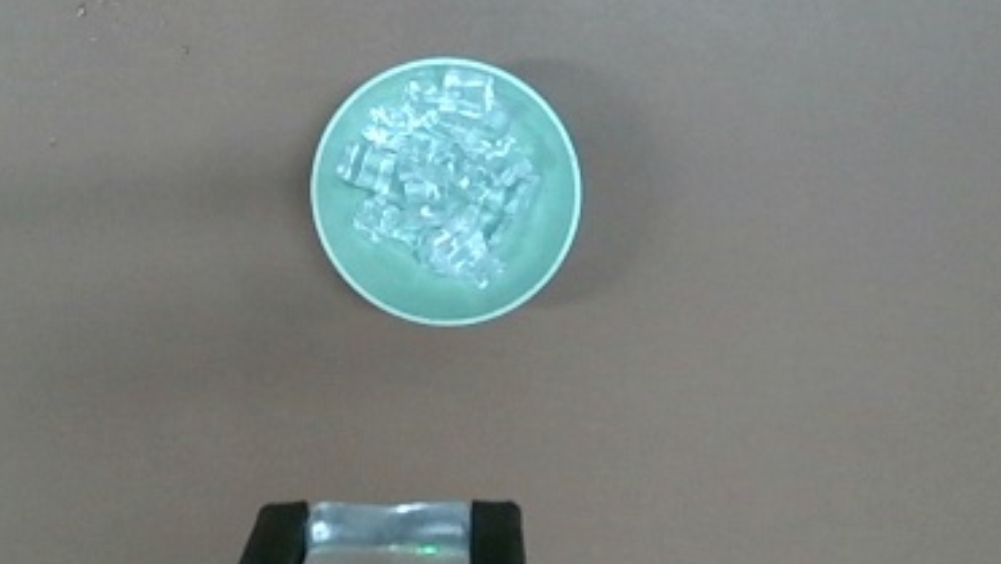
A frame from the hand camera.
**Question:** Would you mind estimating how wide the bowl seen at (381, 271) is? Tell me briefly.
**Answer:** 13.6 centimetres, roughly.

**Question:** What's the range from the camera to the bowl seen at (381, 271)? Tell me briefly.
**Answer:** 54.6 centimetres from the camera.

